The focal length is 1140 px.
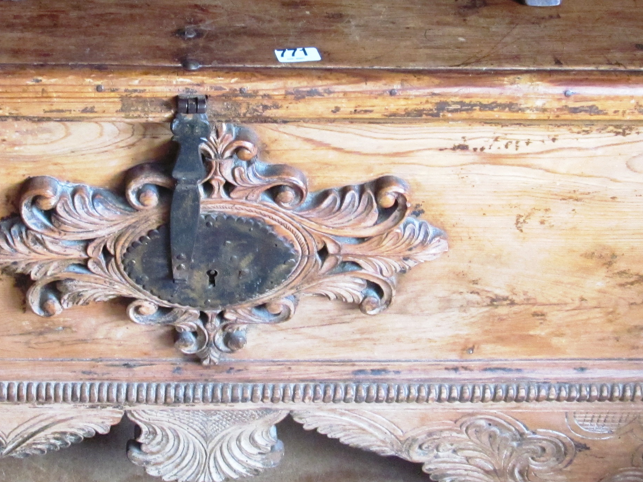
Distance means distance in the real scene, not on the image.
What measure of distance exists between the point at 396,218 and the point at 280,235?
107 millimetres

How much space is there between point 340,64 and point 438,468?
21.4 inches

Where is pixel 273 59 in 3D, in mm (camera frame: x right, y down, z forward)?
(-40, -153, 954)

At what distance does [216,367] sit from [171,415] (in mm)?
79

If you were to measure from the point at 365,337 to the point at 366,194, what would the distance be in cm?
20

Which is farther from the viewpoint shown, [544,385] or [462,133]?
[544,385]

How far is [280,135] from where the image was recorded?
100 cm

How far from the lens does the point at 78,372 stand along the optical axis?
3.87 feet

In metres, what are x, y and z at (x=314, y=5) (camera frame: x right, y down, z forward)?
(-0.01, -0.22, 1.04)

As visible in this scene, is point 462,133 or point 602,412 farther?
point 602,412

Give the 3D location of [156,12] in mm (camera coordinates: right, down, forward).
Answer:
(-147, -205, 1006)

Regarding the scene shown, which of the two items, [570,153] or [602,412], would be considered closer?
[570,153]

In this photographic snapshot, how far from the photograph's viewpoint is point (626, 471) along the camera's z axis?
1.34m

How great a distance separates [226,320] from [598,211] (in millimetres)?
369

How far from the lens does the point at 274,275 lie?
1084 millimetres

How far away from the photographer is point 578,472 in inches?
52.4

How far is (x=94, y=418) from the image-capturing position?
1210 millimetres

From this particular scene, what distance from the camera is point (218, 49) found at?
0.96m

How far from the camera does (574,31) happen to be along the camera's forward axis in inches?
40.9

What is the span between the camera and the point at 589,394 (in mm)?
1233

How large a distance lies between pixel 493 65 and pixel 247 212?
0.82ft
